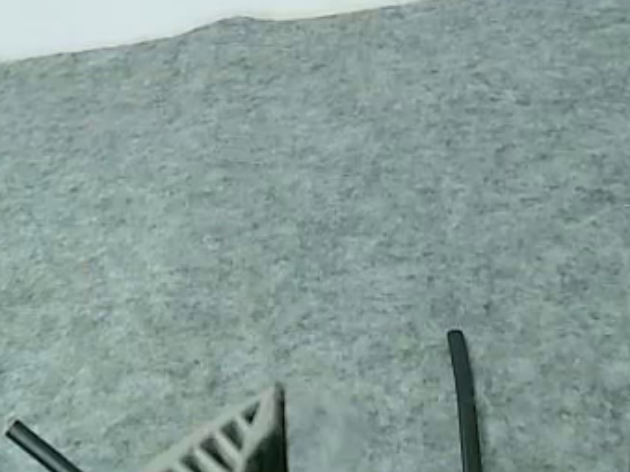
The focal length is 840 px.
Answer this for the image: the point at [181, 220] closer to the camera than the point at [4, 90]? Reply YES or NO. YES.
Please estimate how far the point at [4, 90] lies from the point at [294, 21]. ~0.158 meters.
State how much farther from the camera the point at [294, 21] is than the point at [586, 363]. ~0.203 meters.
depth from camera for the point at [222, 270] ~0.323 meters.
